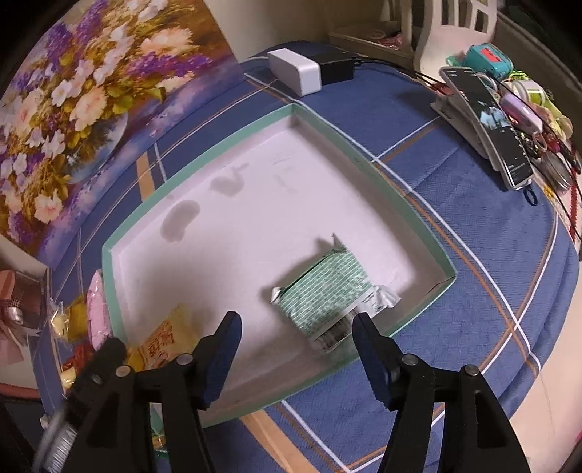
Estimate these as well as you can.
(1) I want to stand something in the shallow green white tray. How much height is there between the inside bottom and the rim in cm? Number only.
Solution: 2.4
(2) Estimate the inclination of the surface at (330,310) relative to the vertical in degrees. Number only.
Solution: 82
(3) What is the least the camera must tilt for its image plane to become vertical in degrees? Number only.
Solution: 65
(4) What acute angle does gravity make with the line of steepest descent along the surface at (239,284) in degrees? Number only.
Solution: 89
